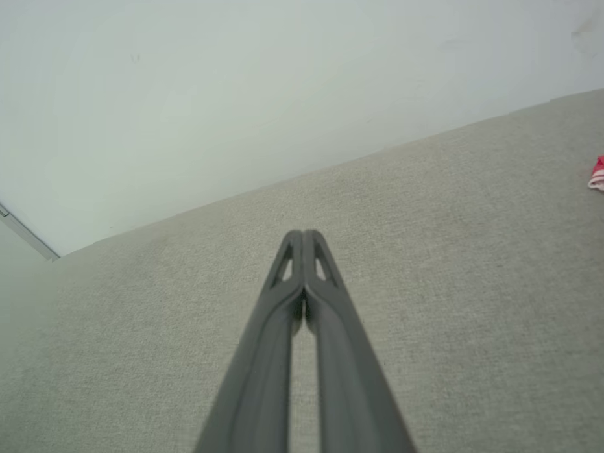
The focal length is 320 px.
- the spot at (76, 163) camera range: 758 mm
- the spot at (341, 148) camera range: 649 mm
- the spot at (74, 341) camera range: 360 mm
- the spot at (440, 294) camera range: 229 mm
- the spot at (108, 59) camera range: 594 mm
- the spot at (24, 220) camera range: 914 mm
